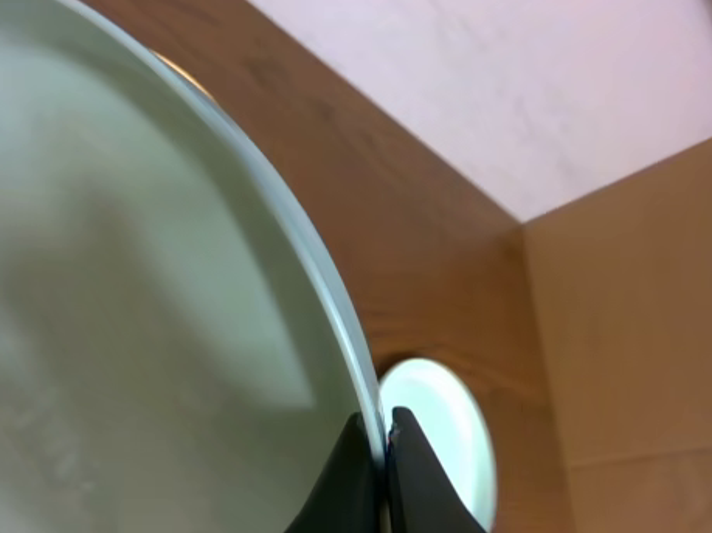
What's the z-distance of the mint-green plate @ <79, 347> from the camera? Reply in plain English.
The distance from the camera to the mint-green plate @ <79, 347> is 13.0 cm.
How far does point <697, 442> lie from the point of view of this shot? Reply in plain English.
Point <697, 442> appears at a camera distance of 63.9 cm.
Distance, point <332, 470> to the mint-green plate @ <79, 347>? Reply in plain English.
The Euclidean distance from point <332, 470> to the mint-green plate @ <79, 347> measures 9.0 cm.
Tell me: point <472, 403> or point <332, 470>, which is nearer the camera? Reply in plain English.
Between point <332, 470> and point <472, 403>, the nearer to the camera turns out to be point <332, 470>.
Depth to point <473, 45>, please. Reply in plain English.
The depth of point <473, 45> is 65.2 cm.
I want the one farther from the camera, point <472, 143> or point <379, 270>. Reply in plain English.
Out of point <472, 143> and point <379, 270>, the one further from the camera is point <472, 143>.
